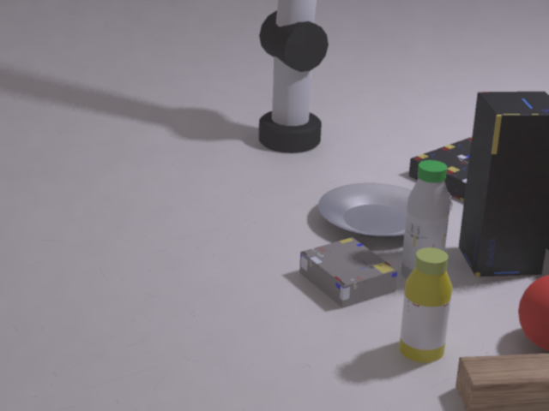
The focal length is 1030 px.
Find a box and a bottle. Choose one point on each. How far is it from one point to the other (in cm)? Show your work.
Box: pixel (507, 185), depth: about 110.3 cm
Bottle: pixel (425, 213), depth: about 109.8 cm
Difference in the image plane: about 9.3 cm
Depth difference = 110.3 - 109.8 = 0.5 cm
Distance = sqrt(difference in the image plane^2 + depth difference^2) = sqrt(9.3^2 + 0.5^2) = 9.3 cm
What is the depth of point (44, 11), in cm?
204.3
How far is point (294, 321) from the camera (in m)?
1.059
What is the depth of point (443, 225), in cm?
111.0
